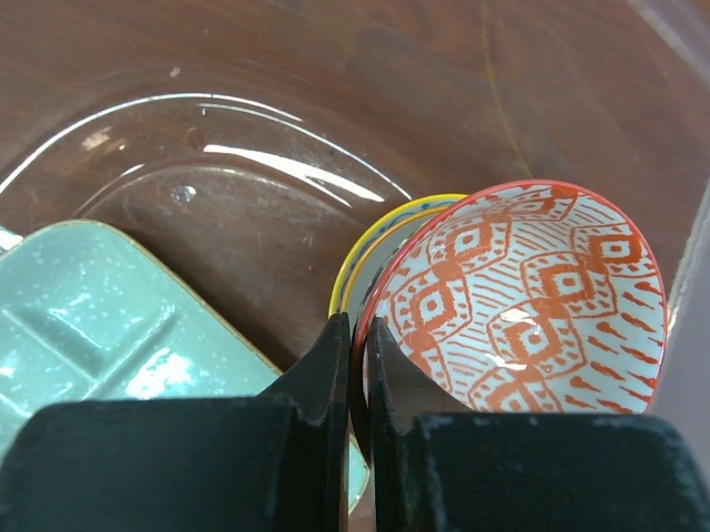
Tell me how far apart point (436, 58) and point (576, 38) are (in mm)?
95

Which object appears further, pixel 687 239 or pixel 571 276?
pixel 687 239

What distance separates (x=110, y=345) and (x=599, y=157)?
314mm

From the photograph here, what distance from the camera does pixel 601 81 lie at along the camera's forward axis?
0.916 feet

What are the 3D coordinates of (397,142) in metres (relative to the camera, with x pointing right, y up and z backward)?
(0.020, 0.076, -0.256)

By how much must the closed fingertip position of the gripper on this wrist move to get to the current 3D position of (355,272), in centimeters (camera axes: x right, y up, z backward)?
(-0.3, 1.8, -5.5)

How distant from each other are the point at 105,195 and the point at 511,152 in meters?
0.23

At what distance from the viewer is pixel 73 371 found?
221mm

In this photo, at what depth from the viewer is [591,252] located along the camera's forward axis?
0.17 m

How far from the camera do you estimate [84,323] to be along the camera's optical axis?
22.0 centimetres

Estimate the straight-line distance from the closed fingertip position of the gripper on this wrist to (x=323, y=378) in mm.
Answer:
58

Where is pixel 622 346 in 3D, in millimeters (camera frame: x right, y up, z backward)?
(103, -29, -172)

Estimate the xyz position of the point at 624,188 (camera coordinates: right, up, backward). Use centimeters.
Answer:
(17.5, 5.6, -29.1)

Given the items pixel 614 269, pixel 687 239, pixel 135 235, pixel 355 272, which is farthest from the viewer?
pixel 687 239

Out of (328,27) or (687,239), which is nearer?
(328,27)

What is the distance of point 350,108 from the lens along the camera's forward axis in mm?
247

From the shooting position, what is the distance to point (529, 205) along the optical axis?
159 millimetres

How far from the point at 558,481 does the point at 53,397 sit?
0.26 metres

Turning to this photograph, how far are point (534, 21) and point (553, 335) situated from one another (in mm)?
200

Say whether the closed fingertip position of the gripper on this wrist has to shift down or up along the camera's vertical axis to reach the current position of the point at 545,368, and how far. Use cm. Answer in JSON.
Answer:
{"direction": "down", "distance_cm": 2.3}

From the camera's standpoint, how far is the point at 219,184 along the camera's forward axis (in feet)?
0.78

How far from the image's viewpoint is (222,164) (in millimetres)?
236

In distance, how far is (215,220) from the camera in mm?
239

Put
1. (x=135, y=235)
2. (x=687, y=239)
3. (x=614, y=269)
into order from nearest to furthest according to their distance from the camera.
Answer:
(x=614, y=269) < (x=135, y=235) < (x=687, y=239)

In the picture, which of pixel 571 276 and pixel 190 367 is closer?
pixel 571 276

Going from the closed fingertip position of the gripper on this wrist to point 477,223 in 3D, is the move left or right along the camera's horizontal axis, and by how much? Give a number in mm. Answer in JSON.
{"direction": "right", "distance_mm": 46}
